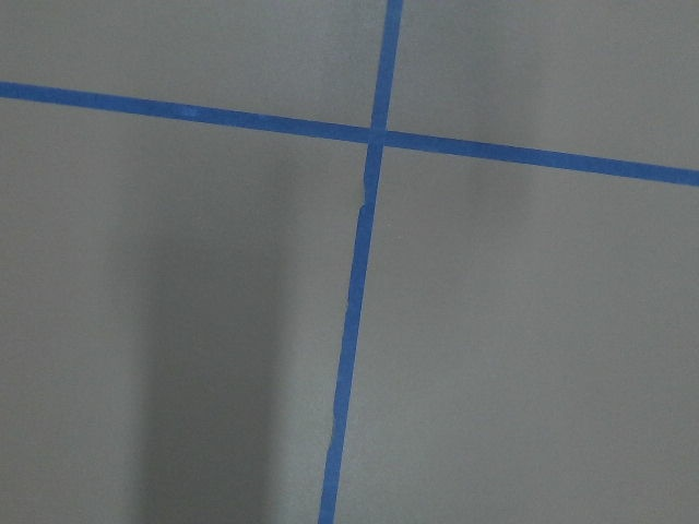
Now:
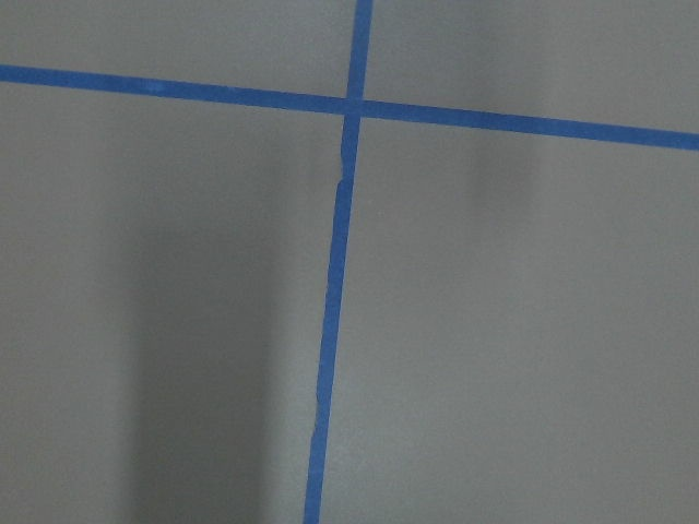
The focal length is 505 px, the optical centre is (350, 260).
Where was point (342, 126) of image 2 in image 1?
[365, 154]
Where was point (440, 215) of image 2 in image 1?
[456, 241]
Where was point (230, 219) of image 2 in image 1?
[257, 240]
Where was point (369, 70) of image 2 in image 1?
[393, 102]
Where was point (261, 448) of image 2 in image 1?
[279, 459]
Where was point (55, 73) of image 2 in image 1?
[93, 96]
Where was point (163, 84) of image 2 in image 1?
[196, 110]
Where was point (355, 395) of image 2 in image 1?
[370, 411]
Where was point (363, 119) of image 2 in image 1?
[385, 148]
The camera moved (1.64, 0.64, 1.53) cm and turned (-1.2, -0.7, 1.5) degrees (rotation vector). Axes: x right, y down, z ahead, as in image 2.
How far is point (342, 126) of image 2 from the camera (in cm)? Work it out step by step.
Same point in image 1: (365, 154)
Lens distortion: small
Corrected for the turn = (365, 154) rotated by (1.2, 0.7, -1.5) degrees = (368, 142)
Parallax in x = 368 - 342 = 26 px
Pixels from centre = 368 - 350 = 18 px
Depth = (focal length × move right - pixels from centre × move ahead) / parallax = (505 × 1.64 - 18 × 1.53) / 26 = (828.2 - 27.54) / 26 = 800.66 / 26 = 30.8 cm
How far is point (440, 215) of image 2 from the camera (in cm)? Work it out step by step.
Same point in image 1: (456, 241)
Lens distortion: small
Corrected for the turn = (456, 241) rotated by (1.2, 0.7, -1.5) degrees = (462, 227)
Parallax in x = 462 - 440 = 22 px
Pixels from centre = 462 - 350 = 112 px
Depth = (focal length × move right - pixels from centre × move ahead) / parallax = (505 × 1.64 - 112 × 1.53) / 22 = (828.2 - 171.36) / 22 = 656.84 / 22 = 29.9 cm
